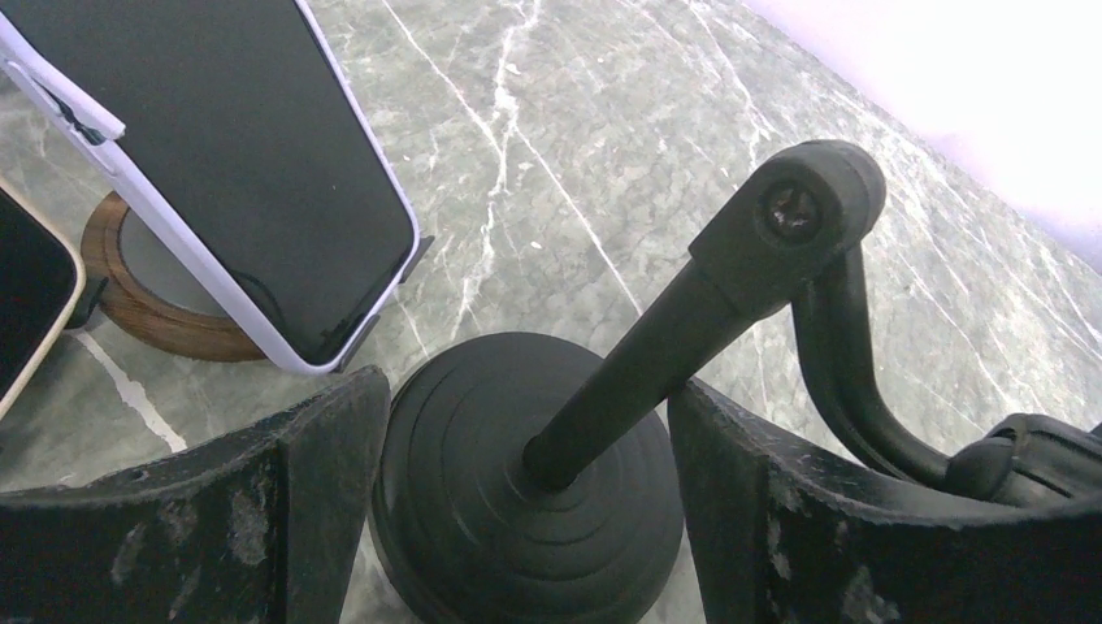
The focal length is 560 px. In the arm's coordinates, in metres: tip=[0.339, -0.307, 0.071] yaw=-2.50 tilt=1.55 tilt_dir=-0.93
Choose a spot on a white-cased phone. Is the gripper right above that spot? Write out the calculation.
White-cased phone: pixel (248, 170)
Going straight down, the gripper lands at: (485, 449)
Offset right in the picture ≈ -0.083 m
Offset up in the picture ≈ 0.044 m
Picture right, in the arm's axes = (cos(yaw), sin(yaw)) = (cos(-2.50), sin(-2.50)) = (-0.801, -0.598)
Picture up, in the arm's axes = (-sin(yaw), cos(yaw)) = (0.598, -0.801)
Move = offset right · picture right + offset up · picture up = -0.083 · (-0.801, -0.598) + 0.044 · (0.598, -0.801) = (0.093, 0.014) m
New position = tip + move = (0.339, -0.307) + (0.093, 0.014) = (0.432, -0.293) m
Length of the move = √(0.093² + 0.014²) = 0.094 m
Lined up (within 0.02 m)? 0.094 ≥ 0.02, so no
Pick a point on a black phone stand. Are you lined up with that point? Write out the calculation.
Black phone stand: pixel (494, 521)
Going straight down, the gripper lands at: (485, 449)
Offset right in the picture ≈ 0.005 m
Offset up in the picture ≈ -0.021 m
Picture right, in the arm's axes = (cos(yaw), sin(yaw)) = (cos(-2.50), sin(-2.50)) = (-0.801, -0.598)
Picture up, in the arm's axes = (-sin(yaw), cos(yaw)) = (0.598, -0.801)
Move = offset right · picture right + offset up · picture up = 0.005 · (-0.801, -0.598) + (-0.021) · (0.598, -0.801) = (-0.017, 0.014) m
New position = tip + move = (0.339, -0.307) + (-0.017, 0.014) = (0.322, -0.293) m
Length of the move = √((-0.017)² + 0.014²) = 0.022 m
Lined up (within 0.02 m)? 0.022 ≥ 0.02, so no
